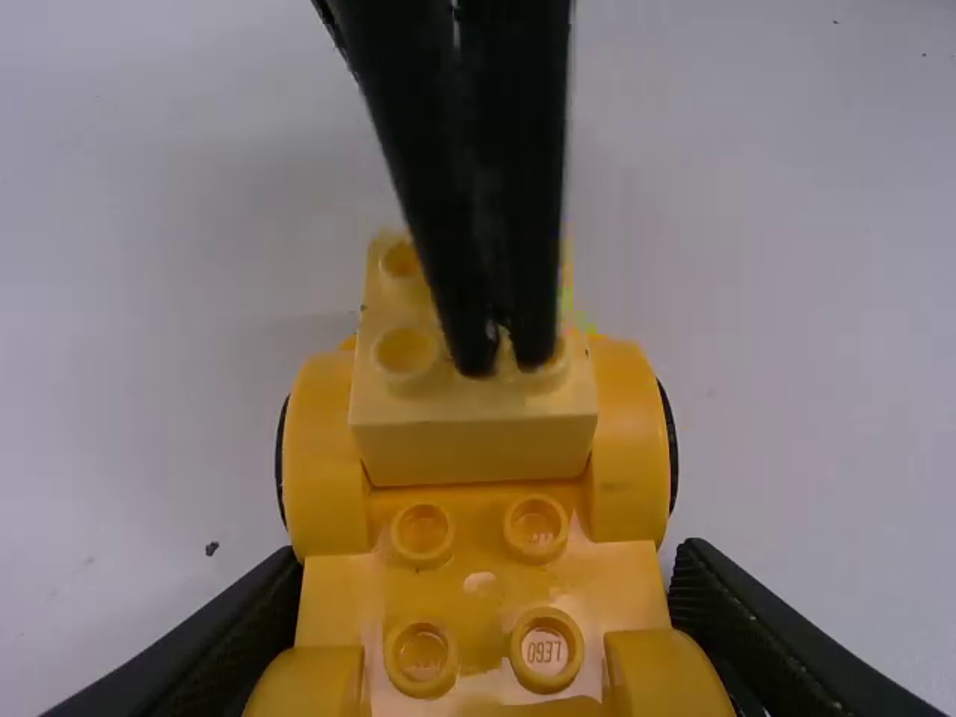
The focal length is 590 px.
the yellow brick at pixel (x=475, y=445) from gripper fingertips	31 mm
